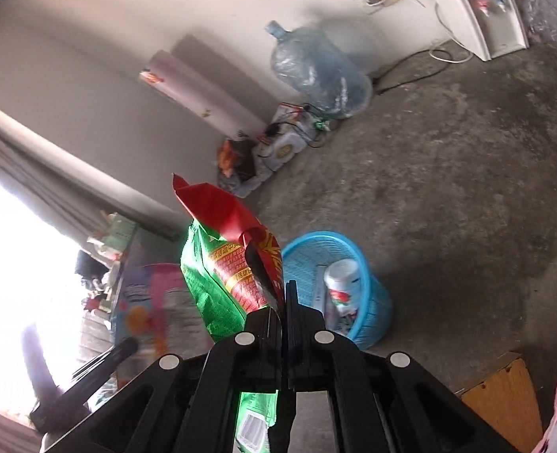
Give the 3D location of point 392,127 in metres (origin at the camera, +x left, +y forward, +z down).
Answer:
(-0.382, 0.711, -0.337)

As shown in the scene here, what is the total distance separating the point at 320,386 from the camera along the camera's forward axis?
2.69 inches

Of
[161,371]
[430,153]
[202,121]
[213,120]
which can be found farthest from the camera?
[202,121]

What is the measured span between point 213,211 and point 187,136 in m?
1.372

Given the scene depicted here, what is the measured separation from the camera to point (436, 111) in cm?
58.8

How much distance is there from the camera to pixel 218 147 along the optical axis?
143.1 cm

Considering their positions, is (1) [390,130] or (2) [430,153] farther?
(1) [390,130]

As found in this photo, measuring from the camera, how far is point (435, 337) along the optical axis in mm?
383

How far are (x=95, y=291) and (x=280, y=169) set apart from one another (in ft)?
4.488

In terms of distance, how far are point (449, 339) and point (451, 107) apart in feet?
2.149

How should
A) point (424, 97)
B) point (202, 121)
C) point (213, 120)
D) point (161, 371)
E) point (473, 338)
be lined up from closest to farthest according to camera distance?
point (161, 371) → point (473, 338) → point (424, 97) → point (213, 120) → point (202, 121)

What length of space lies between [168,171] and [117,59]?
809 millimetres

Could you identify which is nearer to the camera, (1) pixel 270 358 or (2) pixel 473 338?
(1) pixel 270 358

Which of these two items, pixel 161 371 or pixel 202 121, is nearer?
pixel 161 371

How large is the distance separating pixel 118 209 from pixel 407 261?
141.2 centimetres

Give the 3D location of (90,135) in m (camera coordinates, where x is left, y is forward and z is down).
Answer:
(0.947, 0.894, -0.461)

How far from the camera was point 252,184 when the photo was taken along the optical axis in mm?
1154

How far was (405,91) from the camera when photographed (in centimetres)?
72.1

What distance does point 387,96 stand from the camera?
2.564ft

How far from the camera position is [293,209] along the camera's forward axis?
91.3 cm

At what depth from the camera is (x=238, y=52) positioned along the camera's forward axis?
93.6cm

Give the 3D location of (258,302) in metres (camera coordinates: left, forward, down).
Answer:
(0.010, 0.118, 0.038)

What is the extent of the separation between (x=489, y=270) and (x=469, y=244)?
0.077 metres
